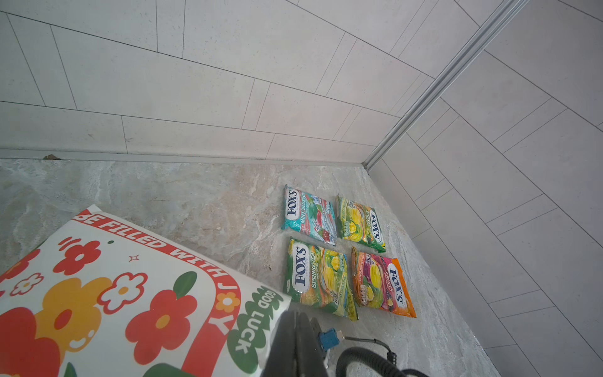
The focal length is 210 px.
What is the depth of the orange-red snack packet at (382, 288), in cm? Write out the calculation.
Actual span ≈ 13.4 cm
Edge pixels: (378, 308), (390, 258)
Span in pixels = sqrt((390 - 378)^2 + (308 - 258)^2) = 51 px
Distance from the camera = focal length * actual span / span in pixels = 210 * 13.4 / 51 = 55.2 cm
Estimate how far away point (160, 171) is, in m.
0.442
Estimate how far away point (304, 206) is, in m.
0.552
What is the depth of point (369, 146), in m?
0.804
